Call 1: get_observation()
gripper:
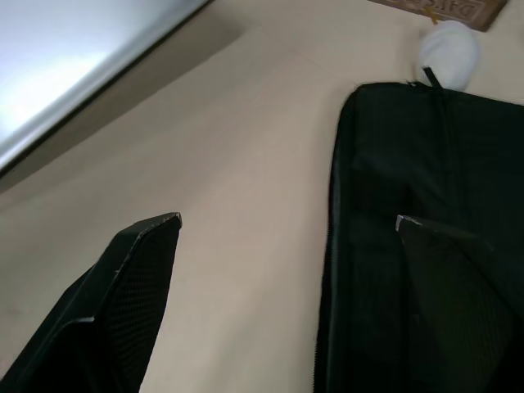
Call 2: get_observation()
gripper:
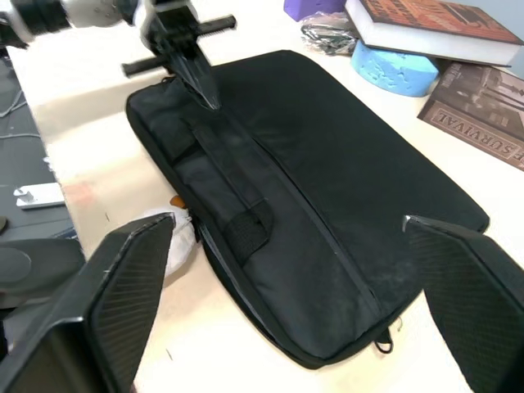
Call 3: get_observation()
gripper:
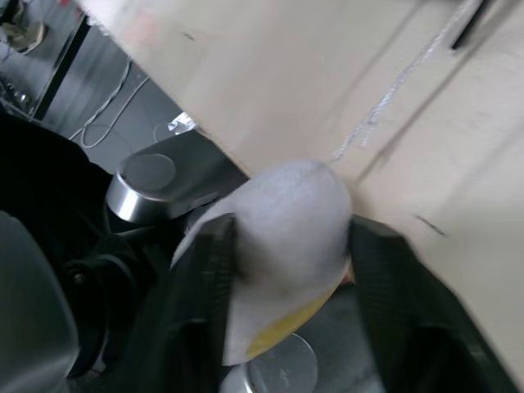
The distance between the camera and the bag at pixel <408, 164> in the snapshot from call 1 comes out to 257 mm.
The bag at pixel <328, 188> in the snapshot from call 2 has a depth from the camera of 328 mm.
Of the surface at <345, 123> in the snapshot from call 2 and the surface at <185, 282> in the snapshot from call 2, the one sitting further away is the surface at <345, 123> in the snapshot from call 2.
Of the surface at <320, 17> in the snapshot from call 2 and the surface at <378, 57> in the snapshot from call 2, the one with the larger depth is the surface at <320, 17> in the snapshot from call 2.
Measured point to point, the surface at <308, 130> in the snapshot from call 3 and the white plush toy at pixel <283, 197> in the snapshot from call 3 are 54 mm apart.
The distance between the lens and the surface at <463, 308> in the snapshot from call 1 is 71 mm.
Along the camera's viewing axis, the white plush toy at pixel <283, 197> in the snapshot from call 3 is 89 mm out.
